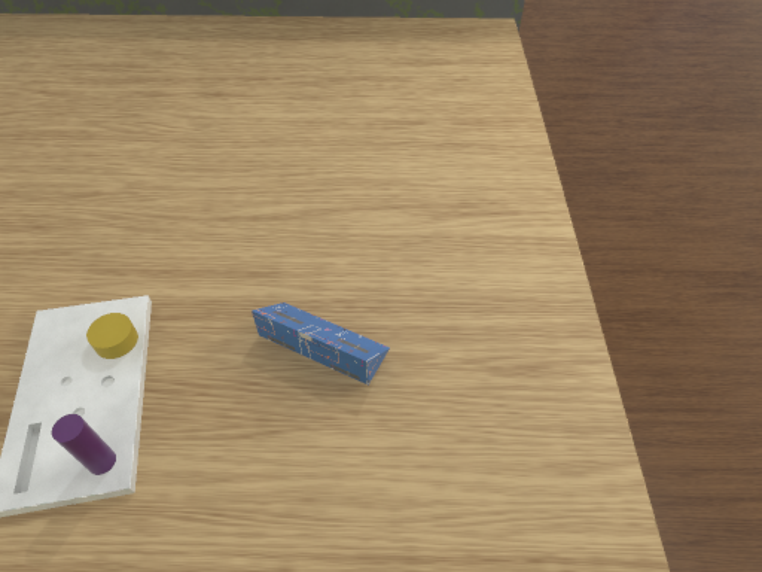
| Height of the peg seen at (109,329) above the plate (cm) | 1.7 centimeters |
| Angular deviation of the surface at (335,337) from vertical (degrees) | 48 degrees |
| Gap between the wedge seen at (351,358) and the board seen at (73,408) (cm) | 9.9 centimeters |
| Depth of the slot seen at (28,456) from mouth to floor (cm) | 0.9 centimeters |
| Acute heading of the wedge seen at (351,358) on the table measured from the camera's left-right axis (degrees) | 27 degrees |
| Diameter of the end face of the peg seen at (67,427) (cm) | 2.1 centimeters |
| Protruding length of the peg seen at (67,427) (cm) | 6.0 centimeters |
